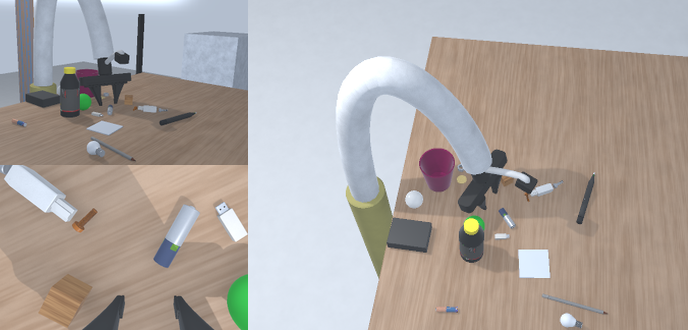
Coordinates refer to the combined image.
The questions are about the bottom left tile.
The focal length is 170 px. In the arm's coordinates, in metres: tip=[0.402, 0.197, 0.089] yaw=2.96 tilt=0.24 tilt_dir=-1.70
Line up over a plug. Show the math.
Plug: pixel (231, 222)
Going straight down, the gripper lands at: (149, 297)
Gap right in the image ≈ 0.064 m
Gap up in the image ≈ 0.069 m
Image right, in the arm's axes = (cos(yaw), sin(yaw)) = (cos(2.96), sin(2.96)) = (-0.984, 0.181)
Image up, in the arm's axes = (-sin(yaw), cos(yaw)) = (-0.181, -0.984)
Move = gap right × image right + gap up × image up = 0.064 × (-0.984, 0.181) + 0.069 × (-0.181, -0.984) = (-0.075, -0.056) m
Target = tip + move = (0.402, 0.197) + (-0.075, -0.056) = (0.327, 0.141) m
Length of the move = √((-0.075)² + (-0.056)²) = 0.094 m
Already lined up (within 0.02 m)? 0.094 ≥ 0.02, so no
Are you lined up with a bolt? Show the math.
Bolt: pixel (84, 221)
Going straight down, the gripper lands at: (149, 297)
Gap right in the image ≈ -0.051 m
Gap up in the image ≈ 0.069 m
Image right, in the arm's axes = (cos(yaw), sin(yaw)) = (cos(2.96), sin(2.96)) = (-0.984, 0.181)
Image up, in the arm's axes = (-sin(yaw), cos(yaw)) = (-0.181, -0.984)
Move = gap right × image right + gap up × image up = -0.051 × (-0.984, 0.181) + 0.069 × (-0.181, -0.984) = (0.038, -0.077) m
Target = tip + move = (0.402, 0.197) + (0.038, -0.077) = (0.440, 0.120) m
Length of the move = √(0.038² + (-0.077)²) = 0.086 m
Lined up (within 0.02 m)? 0.086 ≥ 0.02, so no
